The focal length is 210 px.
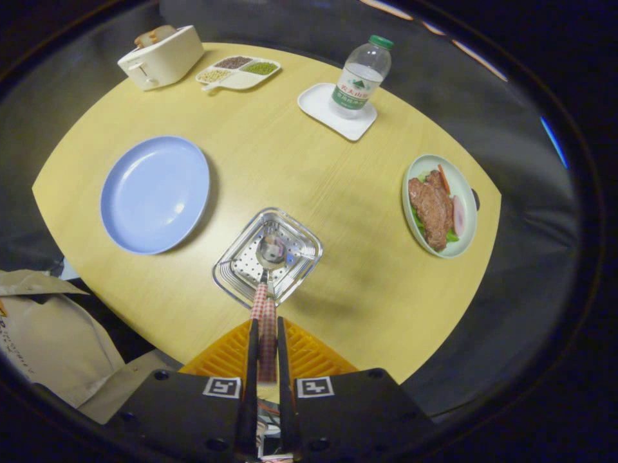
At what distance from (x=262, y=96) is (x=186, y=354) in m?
0.564

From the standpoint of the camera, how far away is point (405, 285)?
0.328 metres

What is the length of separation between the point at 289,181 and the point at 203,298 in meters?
0.243

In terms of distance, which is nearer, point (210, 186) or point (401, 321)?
point (210, 186)

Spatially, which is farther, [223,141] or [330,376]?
[223,141]

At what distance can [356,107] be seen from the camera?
297mm

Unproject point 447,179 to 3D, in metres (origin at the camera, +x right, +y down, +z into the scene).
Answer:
(0.285, -0.120, 0.348)

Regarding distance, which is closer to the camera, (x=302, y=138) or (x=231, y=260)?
(x=231, y=260)

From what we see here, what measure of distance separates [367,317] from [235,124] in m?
0.433

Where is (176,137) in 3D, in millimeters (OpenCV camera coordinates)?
(-196, -173, 250)

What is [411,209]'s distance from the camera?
0.322 m

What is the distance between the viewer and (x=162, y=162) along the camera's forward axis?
268 millimetres

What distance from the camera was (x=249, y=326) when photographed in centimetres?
12.0

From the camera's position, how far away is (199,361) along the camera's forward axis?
73 mm

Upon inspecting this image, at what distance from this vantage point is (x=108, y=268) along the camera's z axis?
244 millimetres

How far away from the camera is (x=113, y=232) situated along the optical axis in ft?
0.764

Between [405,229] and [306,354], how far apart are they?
305 millimetres

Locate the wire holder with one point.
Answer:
(268, 256)
